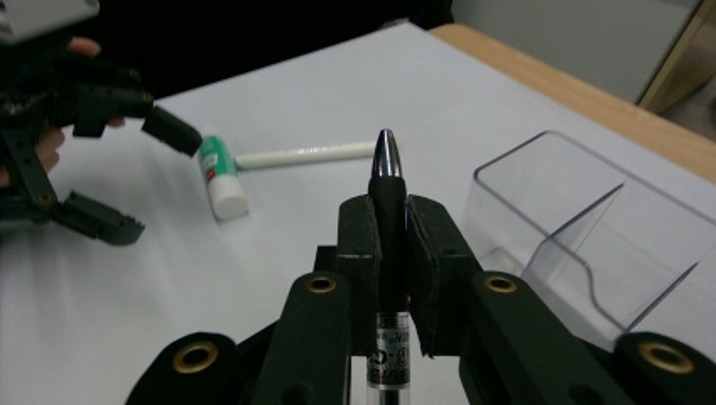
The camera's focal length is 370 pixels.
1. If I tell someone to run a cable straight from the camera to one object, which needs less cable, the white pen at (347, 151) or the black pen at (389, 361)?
The black pen.
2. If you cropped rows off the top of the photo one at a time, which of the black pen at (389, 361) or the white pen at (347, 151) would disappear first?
The white pen.
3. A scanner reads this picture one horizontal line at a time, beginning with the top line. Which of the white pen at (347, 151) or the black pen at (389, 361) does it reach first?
The white pen.
